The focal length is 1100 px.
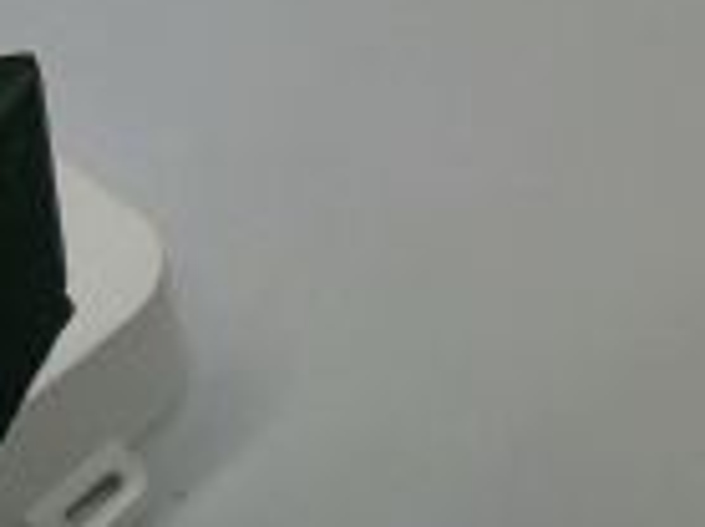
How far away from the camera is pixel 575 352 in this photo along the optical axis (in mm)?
211

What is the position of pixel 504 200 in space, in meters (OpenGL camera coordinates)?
(0.033, 0.014, -0.237)

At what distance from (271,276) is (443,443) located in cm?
5.0

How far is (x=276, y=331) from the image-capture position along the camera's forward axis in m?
0.21

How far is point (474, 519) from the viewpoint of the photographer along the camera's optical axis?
188mm

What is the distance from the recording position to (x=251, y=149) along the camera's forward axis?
0.25 metres

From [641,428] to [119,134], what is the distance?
0.13m

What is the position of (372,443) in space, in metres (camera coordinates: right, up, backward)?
(0.004, -0.031, -0.197)

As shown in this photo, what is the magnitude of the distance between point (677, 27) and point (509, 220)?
8.7 cm

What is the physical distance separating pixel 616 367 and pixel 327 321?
0.06m

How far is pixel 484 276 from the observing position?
0.732 ft

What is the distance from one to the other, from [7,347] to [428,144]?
165 millimetres

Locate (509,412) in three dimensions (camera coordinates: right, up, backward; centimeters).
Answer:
(2.9, -2.7, -20.2)

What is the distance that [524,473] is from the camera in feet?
0.63

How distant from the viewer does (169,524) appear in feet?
0.61

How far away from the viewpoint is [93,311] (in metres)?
0.17

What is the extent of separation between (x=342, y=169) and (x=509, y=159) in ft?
0.12

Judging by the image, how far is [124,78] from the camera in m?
0.26
